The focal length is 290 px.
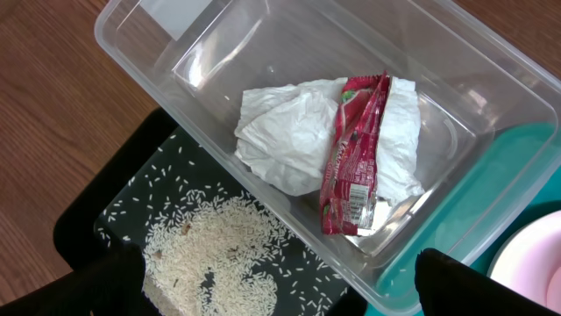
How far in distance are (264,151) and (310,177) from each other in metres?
0.04

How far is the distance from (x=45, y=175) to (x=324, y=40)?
0.36m

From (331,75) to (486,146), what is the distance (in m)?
0.16

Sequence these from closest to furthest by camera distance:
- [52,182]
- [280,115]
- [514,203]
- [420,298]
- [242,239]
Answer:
[420,298] → [514,203] → [280,115] → [242,239] → [52,182]

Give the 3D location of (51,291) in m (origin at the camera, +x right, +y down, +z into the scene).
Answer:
(-0.050, 0.029, 0.062)

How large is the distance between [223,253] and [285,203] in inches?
4.11

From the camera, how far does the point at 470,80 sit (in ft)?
0.75

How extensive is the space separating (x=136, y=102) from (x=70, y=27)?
0.13 m

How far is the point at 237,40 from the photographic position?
0.31m

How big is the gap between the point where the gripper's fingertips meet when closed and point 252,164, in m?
0.14

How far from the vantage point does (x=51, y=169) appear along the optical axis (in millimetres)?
334

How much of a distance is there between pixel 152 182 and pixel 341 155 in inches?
8.27

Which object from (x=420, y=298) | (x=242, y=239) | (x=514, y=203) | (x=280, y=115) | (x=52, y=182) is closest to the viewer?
(x=420, y=298)

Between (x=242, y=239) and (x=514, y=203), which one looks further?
(x=242, y=239)

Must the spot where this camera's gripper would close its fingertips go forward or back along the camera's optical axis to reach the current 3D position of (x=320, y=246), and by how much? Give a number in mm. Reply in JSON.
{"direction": "forward", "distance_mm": 98}

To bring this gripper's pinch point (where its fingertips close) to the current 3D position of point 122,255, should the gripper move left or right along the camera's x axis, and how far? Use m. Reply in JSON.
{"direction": "left", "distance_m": 0.046}

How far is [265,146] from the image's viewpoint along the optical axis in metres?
0.23

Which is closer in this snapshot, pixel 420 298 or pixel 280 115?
pixel 420 298

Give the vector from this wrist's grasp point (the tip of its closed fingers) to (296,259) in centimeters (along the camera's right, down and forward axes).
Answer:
(1.7, 6.8, 19.2)

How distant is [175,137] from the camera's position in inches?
12.35

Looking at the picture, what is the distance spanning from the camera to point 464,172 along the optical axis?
0.26 metres

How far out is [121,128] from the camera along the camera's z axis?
1.072 feet

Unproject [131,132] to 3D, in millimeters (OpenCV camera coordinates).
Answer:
(-172, -30, 325)

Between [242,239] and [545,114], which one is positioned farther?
[242,239]

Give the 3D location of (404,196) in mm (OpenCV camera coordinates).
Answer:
(108, 33, 249)

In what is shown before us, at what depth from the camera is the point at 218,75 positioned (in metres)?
0.31

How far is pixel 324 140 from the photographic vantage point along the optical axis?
23.9 centimetres
